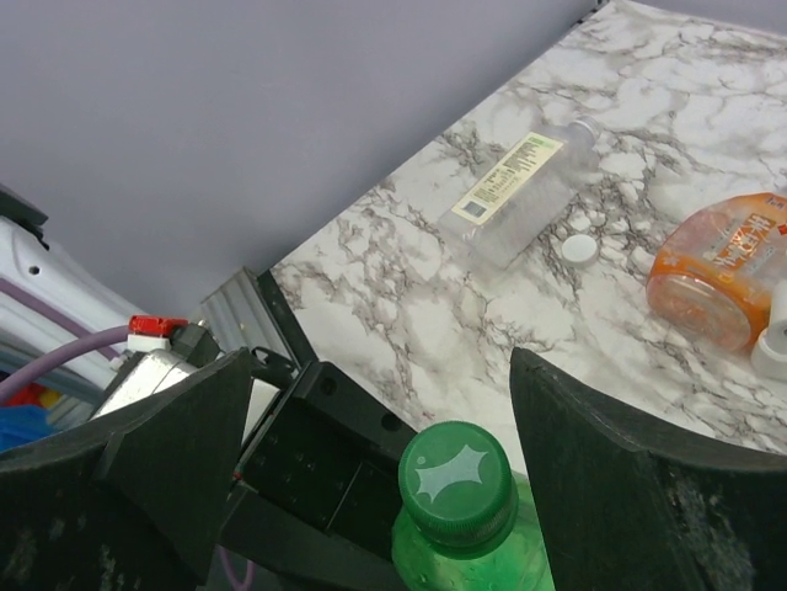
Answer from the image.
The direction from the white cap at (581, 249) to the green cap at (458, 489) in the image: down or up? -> Down.
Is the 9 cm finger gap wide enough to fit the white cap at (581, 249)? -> Yep.
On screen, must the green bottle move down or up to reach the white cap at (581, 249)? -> Up.
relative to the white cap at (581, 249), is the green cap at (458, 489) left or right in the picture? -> Left.
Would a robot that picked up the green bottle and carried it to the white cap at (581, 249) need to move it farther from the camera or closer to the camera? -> Farther.
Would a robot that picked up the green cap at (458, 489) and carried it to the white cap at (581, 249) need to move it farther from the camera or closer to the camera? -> Farther.
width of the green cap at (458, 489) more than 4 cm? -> Nope.
